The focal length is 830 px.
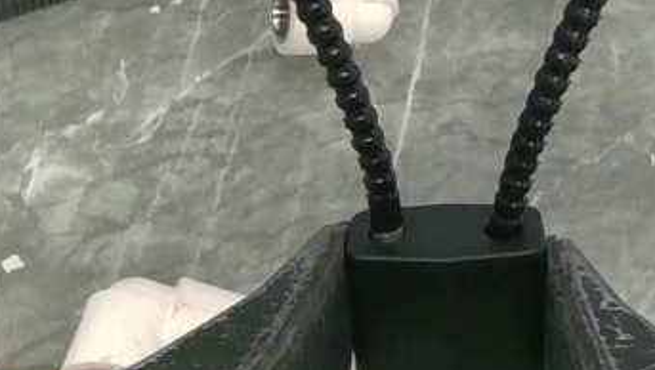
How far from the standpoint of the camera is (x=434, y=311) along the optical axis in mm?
136

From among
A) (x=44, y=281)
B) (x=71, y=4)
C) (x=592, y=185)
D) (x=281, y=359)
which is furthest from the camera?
(x=592, y=185)

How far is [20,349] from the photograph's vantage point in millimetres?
338

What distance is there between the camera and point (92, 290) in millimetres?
350

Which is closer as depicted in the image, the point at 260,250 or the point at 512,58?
the point at 260,250

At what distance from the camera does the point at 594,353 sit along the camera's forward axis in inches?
3.45

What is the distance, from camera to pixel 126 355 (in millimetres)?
311

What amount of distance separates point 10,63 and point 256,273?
130 millimetres

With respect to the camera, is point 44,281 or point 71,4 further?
point 71,4

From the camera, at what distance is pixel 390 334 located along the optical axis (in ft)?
0.456

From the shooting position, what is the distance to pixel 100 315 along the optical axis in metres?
0.320

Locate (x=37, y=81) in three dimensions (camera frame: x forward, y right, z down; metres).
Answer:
(0.360, -0.115, -0.043)

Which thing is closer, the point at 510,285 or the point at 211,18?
the point at 510,285

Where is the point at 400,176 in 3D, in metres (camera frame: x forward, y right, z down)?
(0.403, 0.036, -0.004)

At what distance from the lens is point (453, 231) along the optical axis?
0.137 meters

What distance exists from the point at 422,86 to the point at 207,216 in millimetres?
126

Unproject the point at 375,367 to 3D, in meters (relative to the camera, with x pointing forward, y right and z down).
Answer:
(0.142, 0.009, 0.031)

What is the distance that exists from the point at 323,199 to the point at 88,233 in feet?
0.326

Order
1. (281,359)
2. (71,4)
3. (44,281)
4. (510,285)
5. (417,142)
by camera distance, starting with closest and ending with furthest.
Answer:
(281,359), (510,285), (44,281), (71,4), (417,142)

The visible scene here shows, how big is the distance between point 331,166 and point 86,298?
0.117 m

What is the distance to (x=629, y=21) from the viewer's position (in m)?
0.474

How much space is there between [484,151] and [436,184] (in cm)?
3.4

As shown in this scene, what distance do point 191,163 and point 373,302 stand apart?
246 millimetres
